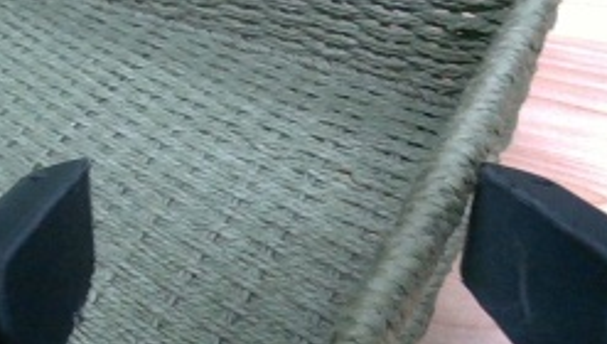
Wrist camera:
In this picture, how far from the camera is the spot at 379,43? Its depth is about 26.1 centimeters.
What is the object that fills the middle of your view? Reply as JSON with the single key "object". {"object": "woven basket"}
How far into the scene is the basket floor at 197,151, counting from the camera? Roughly 24.9 centimeters.
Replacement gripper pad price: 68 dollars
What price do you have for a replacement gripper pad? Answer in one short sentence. A replacement gripper pad costs 68 dollars.
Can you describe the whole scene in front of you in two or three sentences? My view is mostly filled by a greyish-green woven item with a thick, rounded rim, which looks like a basket or tray. It rests on a pinkish surface with a wood-like grain. Two dark gripper fingers show at the left and right edges, with the right one near the rim.
So how far away from us is the spot at 473,15 in this picture? About 23.5 centimeters.
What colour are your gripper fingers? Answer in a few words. Very dark, blackish blue
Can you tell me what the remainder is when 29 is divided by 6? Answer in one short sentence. The remainder is 5.
